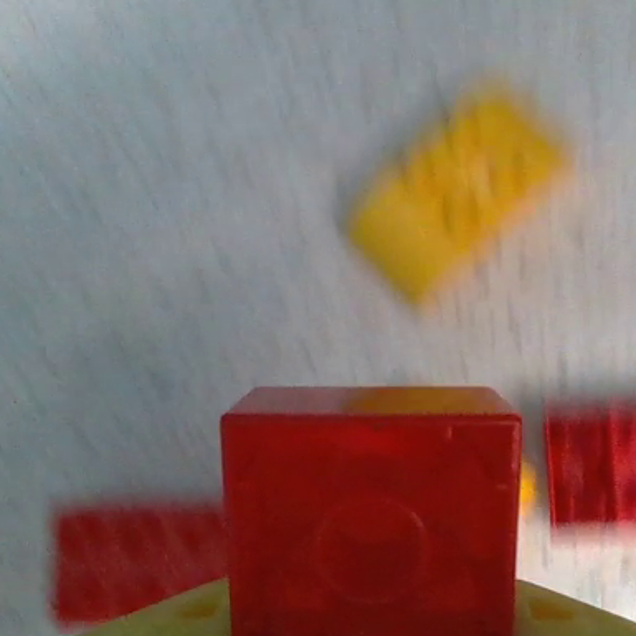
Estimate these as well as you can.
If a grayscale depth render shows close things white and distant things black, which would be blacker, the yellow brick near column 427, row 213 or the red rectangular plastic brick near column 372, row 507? The yellow brick.
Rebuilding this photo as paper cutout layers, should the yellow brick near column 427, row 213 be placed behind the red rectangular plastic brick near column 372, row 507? Yes.
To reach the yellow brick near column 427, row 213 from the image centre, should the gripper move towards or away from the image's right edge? Towards.
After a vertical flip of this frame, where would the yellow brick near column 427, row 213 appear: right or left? Right.
